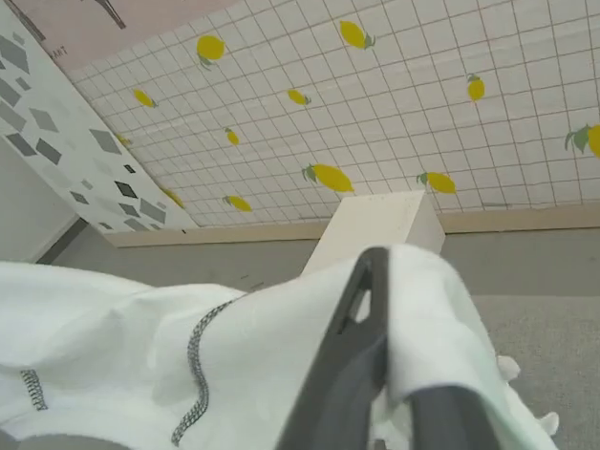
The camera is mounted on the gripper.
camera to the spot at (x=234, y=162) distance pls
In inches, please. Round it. It's 48 inches away.
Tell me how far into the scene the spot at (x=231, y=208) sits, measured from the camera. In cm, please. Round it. Roughly 138 centimetres from the viewpoint.
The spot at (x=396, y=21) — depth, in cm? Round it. 76 centimetres.
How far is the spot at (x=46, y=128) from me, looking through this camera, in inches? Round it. Roughly 58 inches from the viewpoint.
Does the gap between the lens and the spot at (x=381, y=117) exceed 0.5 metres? yes
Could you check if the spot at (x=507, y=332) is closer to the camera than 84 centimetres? yes
